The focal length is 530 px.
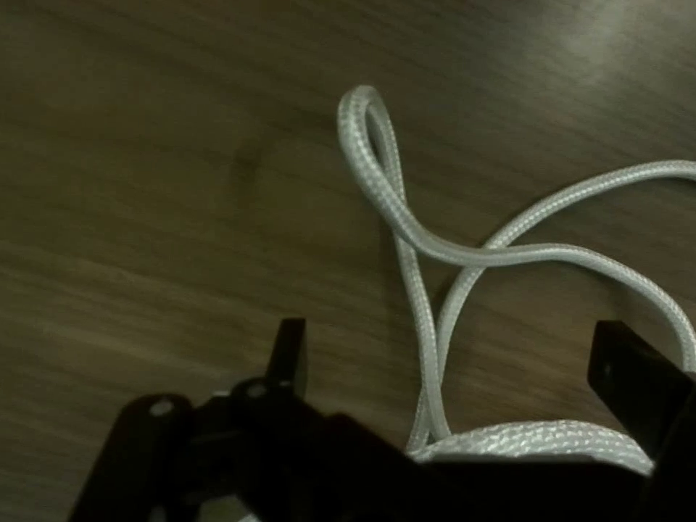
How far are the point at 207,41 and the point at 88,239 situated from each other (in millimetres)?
71

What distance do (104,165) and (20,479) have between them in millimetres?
111

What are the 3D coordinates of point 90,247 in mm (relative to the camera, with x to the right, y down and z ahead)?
(-81, -4, 167)

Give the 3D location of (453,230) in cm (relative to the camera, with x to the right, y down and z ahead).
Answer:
(3.7, -1.1, 18.4)

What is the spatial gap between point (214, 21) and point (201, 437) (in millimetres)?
120

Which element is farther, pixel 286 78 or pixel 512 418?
pixel 512 418

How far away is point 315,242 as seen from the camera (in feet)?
0.585

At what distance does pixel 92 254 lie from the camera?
168 millimetres

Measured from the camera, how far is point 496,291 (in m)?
0.194

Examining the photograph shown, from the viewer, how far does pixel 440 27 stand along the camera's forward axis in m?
0.170

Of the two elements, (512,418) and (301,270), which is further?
(512,418)

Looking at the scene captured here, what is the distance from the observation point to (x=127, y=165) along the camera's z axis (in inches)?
6.44

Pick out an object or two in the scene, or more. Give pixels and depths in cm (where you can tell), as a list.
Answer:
- ropes [479, 257]
- table [102, 289]: 17.1 cm

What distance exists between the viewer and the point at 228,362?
0.599 feet

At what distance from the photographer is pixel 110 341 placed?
175 millimetres

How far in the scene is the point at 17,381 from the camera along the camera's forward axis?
0.566 ft

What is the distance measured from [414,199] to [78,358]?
0.403ft

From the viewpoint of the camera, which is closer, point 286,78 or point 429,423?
point 286,78
